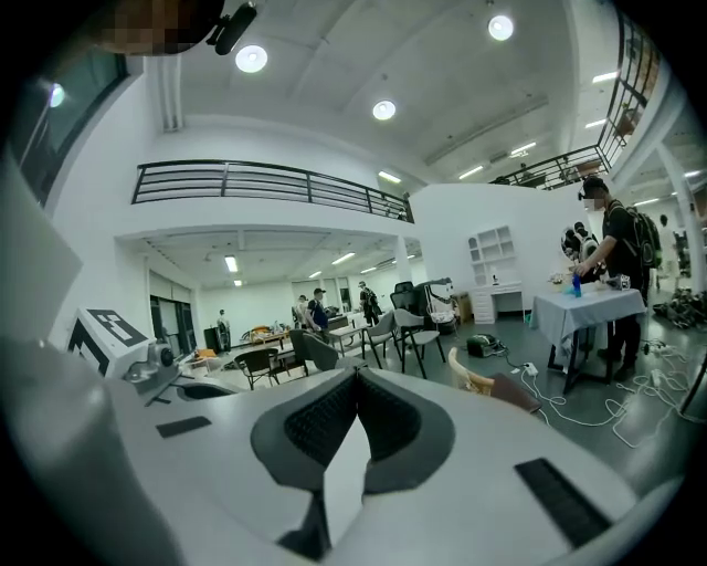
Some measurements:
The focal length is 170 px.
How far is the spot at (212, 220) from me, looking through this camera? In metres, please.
about 2.103 metres
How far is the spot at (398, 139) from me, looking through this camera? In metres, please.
about 5.287 metres
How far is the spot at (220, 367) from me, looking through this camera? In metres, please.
about 3.898 metres
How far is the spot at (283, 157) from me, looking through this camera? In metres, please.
about 3.208 metres
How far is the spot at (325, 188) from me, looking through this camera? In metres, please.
about 3.727 metres
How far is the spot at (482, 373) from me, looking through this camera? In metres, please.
about 1.615 metres
